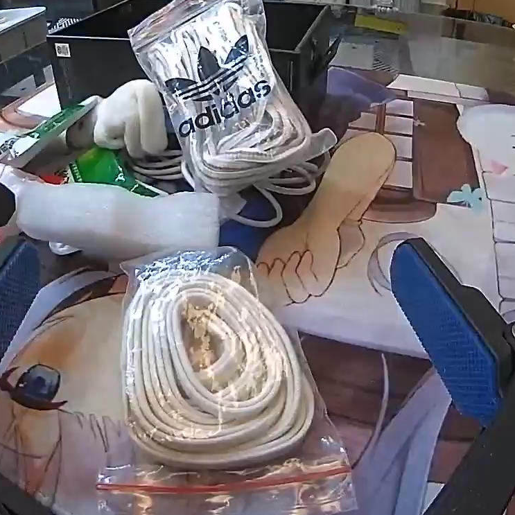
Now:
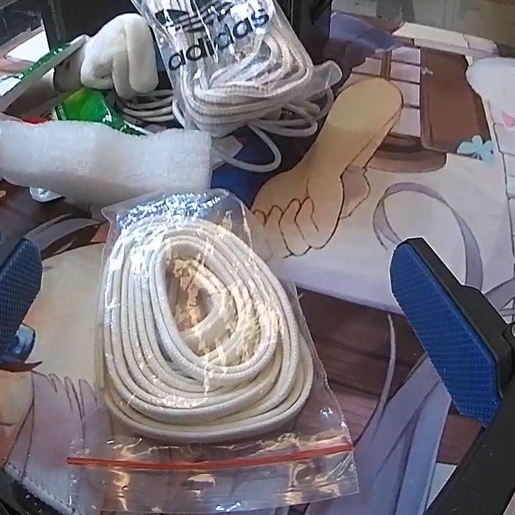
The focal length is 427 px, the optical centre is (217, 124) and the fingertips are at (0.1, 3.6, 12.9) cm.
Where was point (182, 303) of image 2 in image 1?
[197, 347]
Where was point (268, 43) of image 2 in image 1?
[270, 112]
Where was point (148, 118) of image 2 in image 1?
[158, 176]
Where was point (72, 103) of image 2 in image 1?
[86, 161]
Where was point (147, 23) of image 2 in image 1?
[157, 89]
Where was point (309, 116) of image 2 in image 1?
[308, 174]
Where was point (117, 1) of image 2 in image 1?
[127, 65]
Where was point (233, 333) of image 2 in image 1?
[243, 372]
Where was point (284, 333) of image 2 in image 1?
[288, 372]
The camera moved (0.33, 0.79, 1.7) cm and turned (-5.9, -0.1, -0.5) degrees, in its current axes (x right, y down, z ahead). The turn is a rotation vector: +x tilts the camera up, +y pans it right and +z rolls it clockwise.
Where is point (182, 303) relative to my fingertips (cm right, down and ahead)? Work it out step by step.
Match in image 1: (197, 347)
Lens distortion: large, but it mostly cancels out here
Corrected for the turn = (197, 347) rotated by (5.9, 0.1, 0.5) degrees = (197, 294)
Parallax in x = 197 - 182 = 15 px
Pixels from centre = 197 - 217 = -20 px
Depth = (focal length * move right - pixels from centre * move ahead) / parallax = (427 * 0.33 - (-20) * 1.7) / 15 = (140.91 - (-34)) / 15 = 174.91 / 15 = 11.7 cm
Right of the camera: about -1.0 cm
Down from the camera: about 5.2 cm
From the fingertips = (right, down, depth) - fingertips = (-1.0, 5.2, 11.7) - (0.1, 3.6, 12.9) = (-1.1, 1.6, -1.2) cm
Between the fingers? maybe
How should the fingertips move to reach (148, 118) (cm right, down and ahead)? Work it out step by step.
Match in image 1: (158, 176)
Lens distortion: too large to triangulate
Estimated depth: about 22.7 cm
Right of the camera = (x - centre x) * depth / focal length = (148 - 217) * 22.7 / 427 = -3.7 cm
Down from the camera = (y - centre y) * depth / focal length = (118 - 124) * 22.7 / 427 = -0.3 cm
From the fingertips = (right, down, depth) - fingertips = (-3.7, -0.3, 22.7) - (0.1, 3.6, 12.9) = (-3.8, -3.9, 9.8) cm
Between the fingers? no
